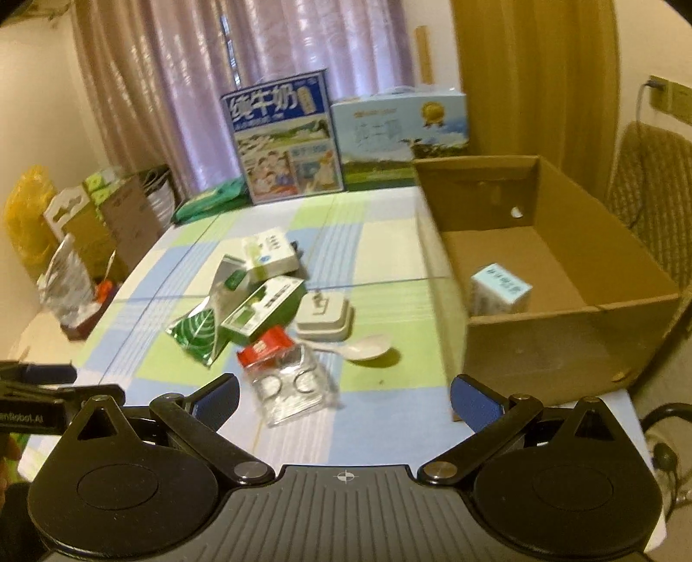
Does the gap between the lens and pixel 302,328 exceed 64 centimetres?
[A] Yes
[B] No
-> B
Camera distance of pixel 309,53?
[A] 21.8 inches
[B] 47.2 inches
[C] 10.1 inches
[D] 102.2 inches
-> B
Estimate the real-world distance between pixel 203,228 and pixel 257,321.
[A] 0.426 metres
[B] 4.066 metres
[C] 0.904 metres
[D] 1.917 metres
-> A
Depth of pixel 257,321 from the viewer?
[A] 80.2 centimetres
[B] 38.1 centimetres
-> B
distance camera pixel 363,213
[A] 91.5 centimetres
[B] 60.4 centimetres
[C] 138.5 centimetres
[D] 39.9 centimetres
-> B
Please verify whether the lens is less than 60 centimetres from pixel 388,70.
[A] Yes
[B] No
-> B
